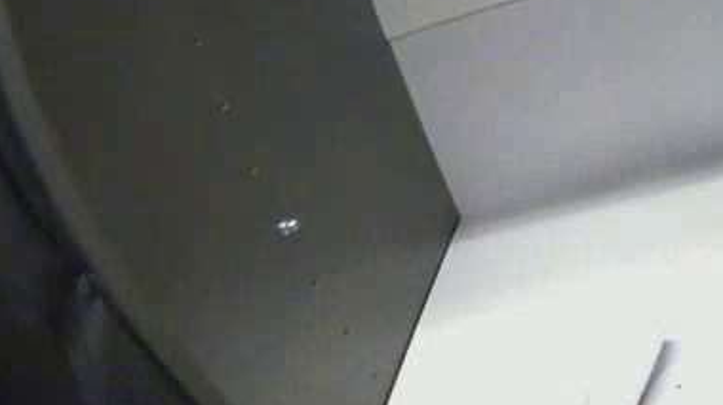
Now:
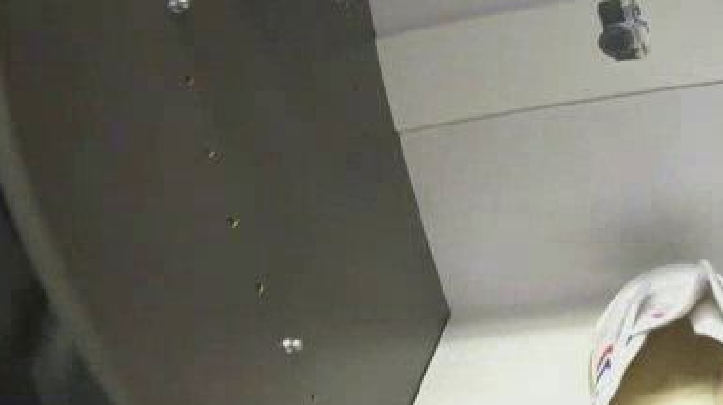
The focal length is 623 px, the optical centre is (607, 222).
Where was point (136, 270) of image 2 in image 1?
[136, 149]
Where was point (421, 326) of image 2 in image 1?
[431, 235]
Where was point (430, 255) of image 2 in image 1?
[434, 158]
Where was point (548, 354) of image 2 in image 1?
[560, 245]
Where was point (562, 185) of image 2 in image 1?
[558, 75]
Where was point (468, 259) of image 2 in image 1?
[471, 158]
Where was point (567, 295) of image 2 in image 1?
[574, 183]
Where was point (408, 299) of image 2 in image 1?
[416, 208]
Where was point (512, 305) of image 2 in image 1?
[520, 200]
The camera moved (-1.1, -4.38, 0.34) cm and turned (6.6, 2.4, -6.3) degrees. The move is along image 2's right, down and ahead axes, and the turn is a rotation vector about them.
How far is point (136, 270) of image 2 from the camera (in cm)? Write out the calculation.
Match in image 1: (136, 149)
Lens distortion: too large to triangulate
Estimated depth ≈ 15.5 cm
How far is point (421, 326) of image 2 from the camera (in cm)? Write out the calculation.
Match in image 1: (431, 235)
Lens distortion: too large to triangulate
Estimated depth ≈ 40.5 cm
